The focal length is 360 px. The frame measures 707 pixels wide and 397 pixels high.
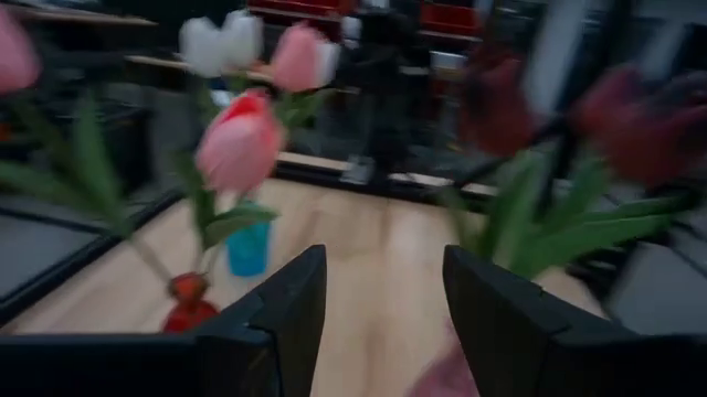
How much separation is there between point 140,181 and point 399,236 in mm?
2339

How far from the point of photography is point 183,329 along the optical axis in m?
0.322

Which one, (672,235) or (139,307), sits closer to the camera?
(139,307)

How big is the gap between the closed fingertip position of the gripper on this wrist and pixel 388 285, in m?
0.433

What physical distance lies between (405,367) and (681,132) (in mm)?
344

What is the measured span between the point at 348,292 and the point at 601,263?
0.623 m

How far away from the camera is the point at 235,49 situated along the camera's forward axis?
0.324 meters

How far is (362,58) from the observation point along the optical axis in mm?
516

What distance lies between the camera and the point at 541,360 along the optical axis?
0.060 m

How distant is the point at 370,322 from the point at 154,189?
2.423 m

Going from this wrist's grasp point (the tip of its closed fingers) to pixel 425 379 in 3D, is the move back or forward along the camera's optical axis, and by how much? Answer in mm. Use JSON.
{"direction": "forward", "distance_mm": 156}

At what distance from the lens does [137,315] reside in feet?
1.367

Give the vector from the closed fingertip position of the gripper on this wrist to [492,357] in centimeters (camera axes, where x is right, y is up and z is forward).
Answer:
(2.0, -1.5, -3.2)

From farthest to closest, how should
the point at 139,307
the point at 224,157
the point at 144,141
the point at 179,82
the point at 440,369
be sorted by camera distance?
the point at 179,82
the point at 144,141
the point at 139,307
the point at 440,369
the point at 224,157

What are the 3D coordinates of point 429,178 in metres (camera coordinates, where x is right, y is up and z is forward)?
(0.183, 0.059, 0.892)

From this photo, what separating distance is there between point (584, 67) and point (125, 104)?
2.666 meters

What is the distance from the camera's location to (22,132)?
227.7 centimetres

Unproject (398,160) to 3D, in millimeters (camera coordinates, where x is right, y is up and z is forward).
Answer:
(93, 91, 786)

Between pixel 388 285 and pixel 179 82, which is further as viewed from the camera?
pixel 179 82

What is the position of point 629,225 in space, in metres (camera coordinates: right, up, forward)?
(0.152, -0.013, 0.198)

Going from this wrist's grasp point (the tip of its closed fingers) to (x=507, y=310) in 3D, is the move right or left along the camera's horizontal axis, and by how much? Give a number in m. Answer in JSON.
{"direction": "right", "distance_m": 0.020}

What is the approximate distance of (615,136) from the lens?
0.525 ft

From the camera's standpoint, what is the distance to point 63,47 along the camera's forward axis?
9.918 feet

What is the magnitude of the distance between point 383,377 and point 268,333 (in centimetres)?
37.0

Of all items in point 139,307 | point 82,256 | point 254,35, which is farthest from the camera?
point 82,256

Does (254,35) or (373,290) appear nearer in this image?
(254,35)

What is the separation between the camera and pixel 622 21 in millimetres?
586
